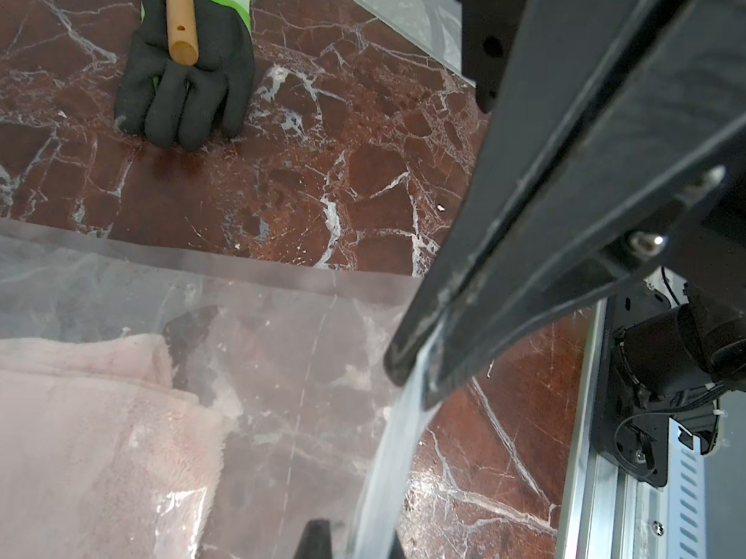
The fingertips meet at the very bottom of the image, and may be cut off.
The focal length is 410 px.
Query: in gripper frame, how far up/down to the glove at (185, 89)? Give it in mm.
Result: 86 mm up
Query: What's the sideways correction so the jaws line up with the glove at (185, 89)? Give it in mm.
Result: 135 mm to the left
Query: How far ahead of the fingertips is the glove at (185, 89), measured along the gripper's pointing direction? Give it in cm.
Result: ~31.4 cm
